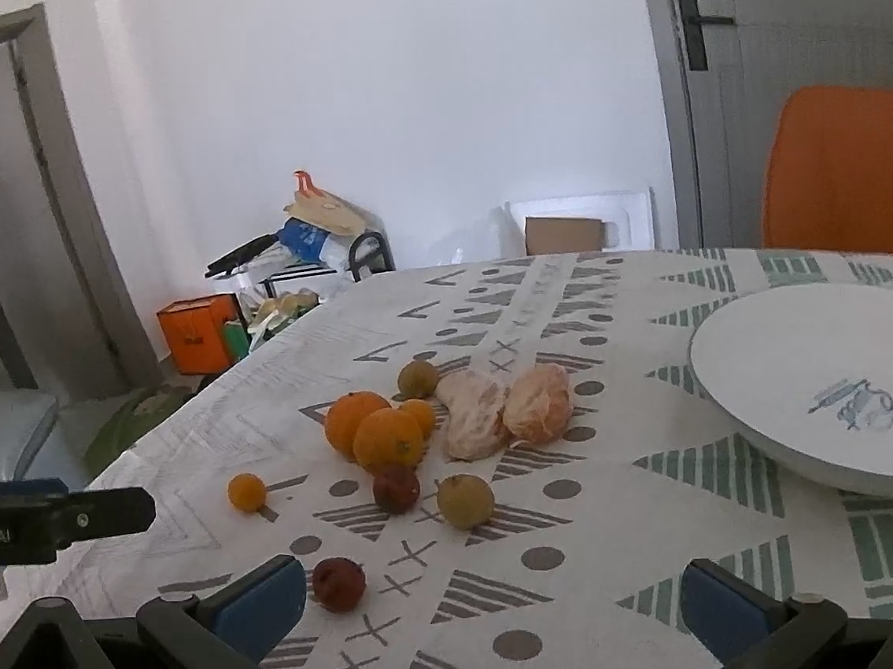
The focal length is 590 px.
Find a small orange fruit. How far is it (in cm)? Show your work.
Position in the image: (344, 421)
Edge pixels: (332, 447), (371, 392)
Size in pixels = sqrt((371 - 332)^2 + (447 - 392)^2) = 67 px
Physical size ≈ 4.0 cm
Distance = focal length * physical size / size in pixels = 590 * 4.0 / 67 = 35.2 cm
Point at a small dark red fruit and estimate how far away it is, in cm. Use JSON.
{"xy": [339, 584], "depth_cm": 24.2}
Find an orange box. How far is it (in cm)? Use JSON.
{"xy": [195, 321], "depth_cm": 231.3}
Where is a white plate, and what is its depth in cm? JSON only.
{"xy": [868, 389], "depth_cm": 29.2}
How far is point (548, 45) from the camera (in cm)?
145.2
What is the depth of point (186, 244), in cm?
232.0
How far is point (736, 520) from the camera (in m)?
0.24
